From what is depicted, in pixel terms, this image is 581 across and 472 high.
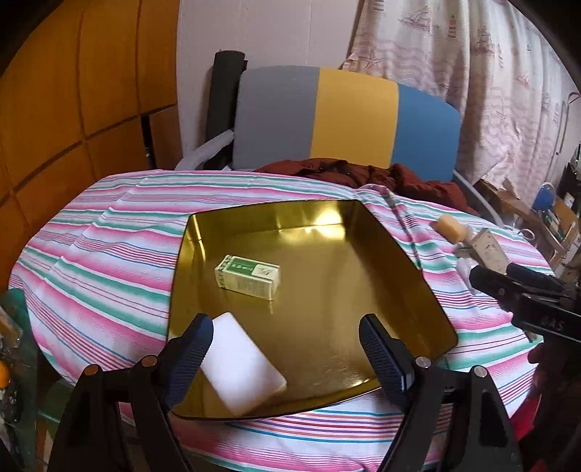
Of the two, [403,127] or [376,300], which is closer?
[376,300]

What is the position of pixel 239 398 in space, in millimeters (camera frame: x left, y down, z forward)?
(39, 123, 158)

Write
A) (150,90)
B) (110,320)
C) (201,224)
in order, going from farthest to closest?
(150,90), (201,224), (110,320)

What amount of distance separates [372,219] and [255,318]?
21.8cm

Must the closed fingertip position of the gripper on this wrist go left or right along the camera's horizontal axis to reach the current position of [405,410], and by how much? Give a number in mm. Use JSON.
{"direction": "right", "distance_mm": 42}

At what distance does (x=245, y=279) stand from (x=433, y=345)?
23.4cm

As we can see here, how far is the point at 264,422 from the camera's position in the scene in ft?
0.52

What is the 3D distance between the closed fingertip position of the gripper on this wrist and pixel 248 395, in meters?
0.10

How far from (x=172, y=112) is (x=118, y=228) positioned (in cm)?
113.2

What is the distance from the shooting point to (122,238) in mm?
339

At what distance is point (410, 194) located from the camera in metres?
0.67

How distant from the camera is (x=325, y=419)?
16.1cm

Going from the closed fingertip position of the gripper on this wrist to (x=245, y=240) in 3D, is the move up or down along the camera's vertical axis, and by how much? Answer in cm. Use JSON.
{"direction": "up", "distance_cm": 5.4}

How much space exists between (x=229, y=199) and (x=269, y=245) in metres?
0.17

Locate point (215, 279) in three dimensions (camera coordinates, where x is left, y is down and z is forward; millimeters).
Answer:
(92, 35, 284)

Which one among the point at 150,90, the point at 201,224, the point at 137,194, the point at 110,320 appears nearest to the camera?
the point at 110,320

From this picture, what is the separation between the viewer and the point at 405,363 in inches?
2.75

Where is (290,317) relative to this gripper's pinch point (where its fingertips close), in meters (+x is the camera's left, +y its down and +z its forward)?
(-0.006, 0.038, 0.118)

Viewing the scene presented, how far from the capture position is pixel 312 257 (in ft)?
1.06

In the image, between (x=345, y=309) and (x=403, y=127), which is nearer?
(x=345, y=309)

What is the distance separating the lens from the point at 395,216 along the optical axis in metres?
0.42

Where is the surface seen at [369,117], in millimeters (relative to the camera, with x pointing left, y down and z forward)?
(-374, -605, 812)

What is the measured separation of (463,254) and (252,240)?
407 millimetres

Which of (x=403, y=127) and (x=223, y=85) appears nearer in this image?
(x=403, y=127)

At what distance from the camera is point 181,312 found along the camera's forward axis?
0.692 ft

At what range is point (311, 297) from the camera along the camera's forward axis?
0.885 feet

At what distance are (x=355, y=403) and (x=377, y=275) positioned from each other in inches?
7.14
